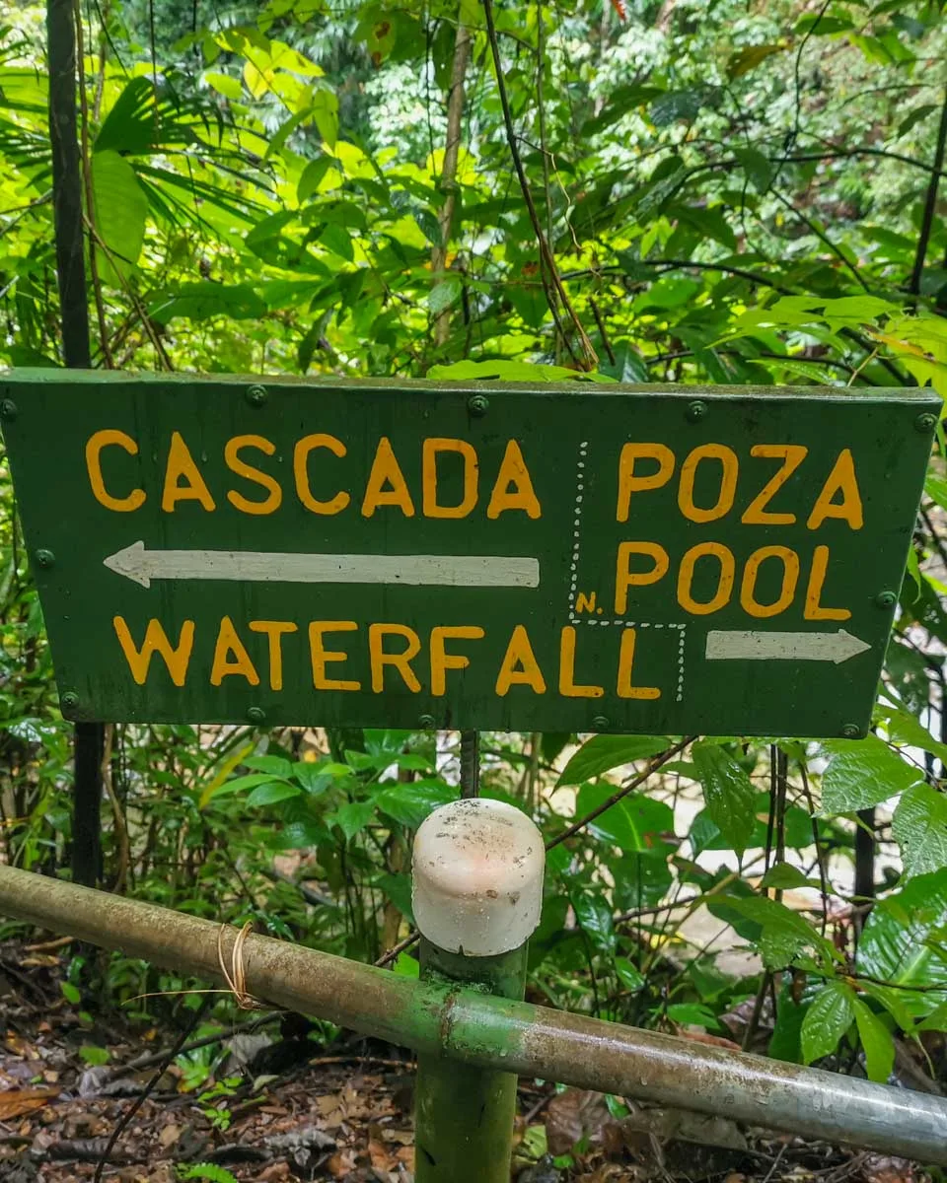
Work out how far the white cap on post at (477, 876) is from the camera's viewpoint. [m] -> 0.621 metres
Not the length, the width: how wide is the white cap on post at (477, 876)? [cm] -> 7.7 centimetres
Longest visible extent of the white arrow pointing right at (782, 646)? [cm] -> 10.1 centimetres
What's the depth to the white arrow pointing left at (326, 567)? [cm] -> 63.7 centimetres
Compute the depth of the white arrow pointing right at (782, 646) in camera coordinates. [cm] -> 64.7 centimetres
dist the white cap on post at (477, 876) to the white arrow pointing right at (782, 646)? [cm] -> 23.3 centimetres
